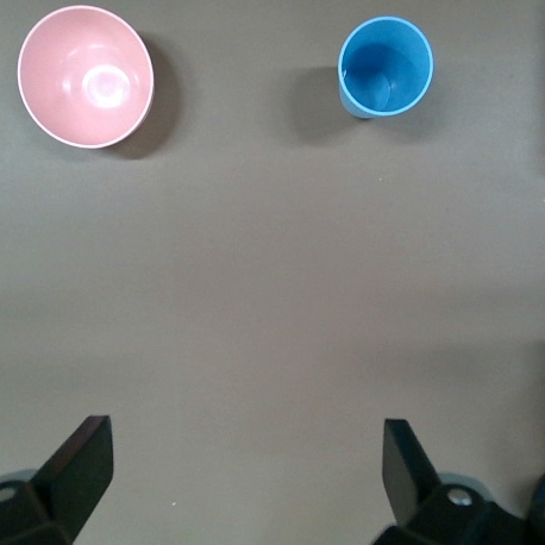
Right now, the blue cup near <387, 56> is 16 in from the gripper tips.
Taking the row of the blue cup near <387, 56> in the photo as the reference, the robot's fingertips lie below it.
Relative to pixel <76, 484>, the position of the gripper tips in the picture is higher.
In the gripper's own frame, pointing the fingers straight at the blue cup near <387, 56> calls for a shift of 5 in right and 9 in up.
